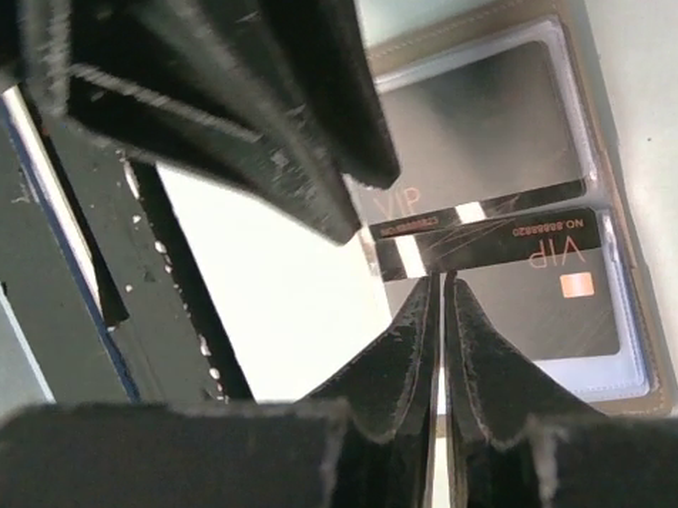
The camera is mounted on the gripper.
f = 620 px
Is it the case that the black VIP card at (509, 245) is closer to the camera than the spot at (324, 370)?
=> yep
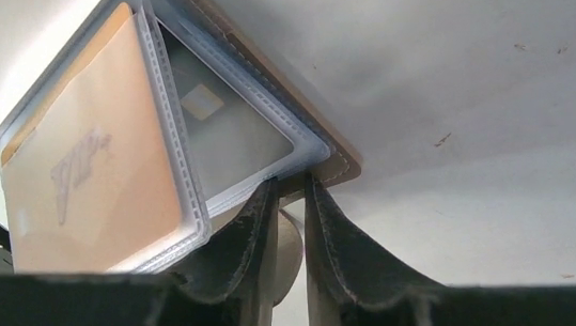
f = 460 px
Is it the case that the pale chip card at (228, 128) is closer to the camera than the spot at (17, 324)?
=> nope
